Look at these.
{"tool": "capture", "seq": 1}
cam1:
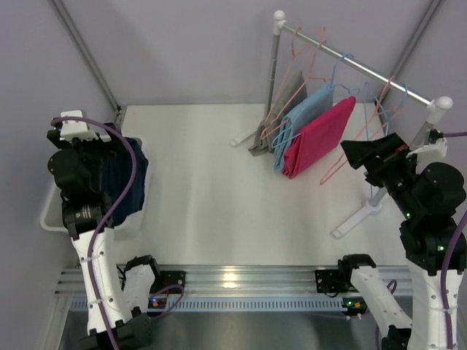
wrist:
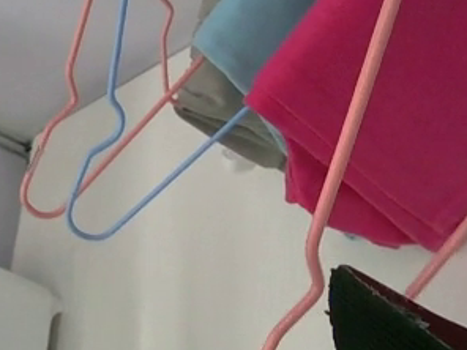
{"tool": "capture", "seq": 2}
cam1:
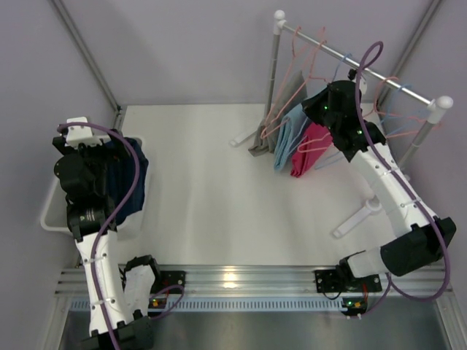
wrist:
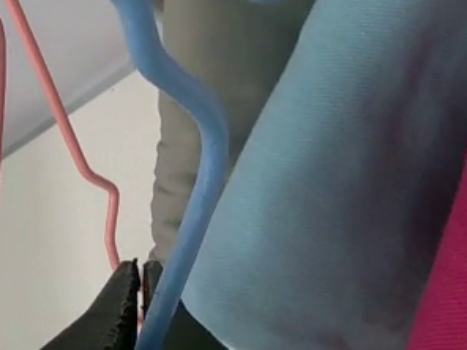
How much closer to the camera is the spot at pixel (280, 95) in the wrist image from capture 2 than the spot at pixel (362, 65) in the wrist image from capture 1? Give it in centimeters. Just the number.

14.9

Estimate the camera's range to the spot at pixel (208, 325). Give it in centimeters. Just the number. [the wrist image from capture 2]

20.6

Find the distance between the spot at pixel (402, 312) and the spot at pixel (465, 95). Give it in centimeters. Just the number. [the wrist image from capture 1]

32.7

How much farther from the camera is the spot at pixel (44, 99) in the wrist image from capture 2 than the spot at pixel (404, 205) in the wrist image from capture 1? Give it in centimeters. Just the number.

24.5

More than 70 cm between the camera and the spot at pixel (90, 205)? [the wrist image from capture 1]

yes

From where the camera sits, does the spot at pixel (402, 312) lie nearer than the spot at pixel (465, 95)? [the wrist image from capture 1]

yes

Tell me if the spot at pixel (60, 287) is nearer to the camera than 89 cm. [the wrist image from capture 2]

yes

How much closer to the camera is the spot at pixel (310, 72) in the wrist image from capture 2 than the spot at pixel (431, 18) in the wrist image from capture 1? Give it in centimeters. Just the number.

15.7

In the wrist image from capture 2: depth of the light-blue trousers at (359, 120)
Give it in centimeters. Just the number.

21.4

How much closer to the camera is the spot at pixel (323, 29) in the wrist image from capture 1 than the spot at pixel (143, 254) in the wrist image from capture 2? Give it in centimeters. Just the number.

24.9

